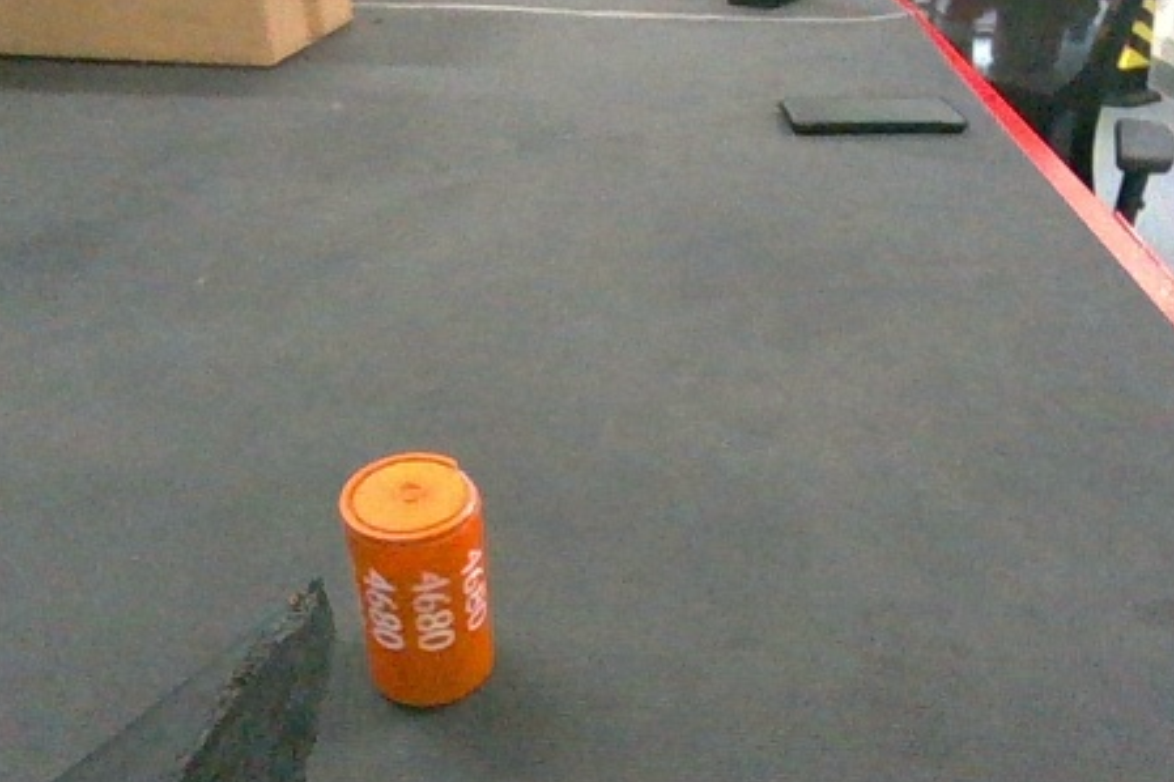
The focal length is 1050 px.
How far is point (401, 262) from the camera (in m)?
0.714
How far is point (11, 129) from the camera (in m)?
0.946
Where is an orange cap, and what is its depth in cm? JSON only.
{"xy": [414, 579], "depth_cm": 34.1}
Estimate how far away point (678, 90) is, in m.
1.111
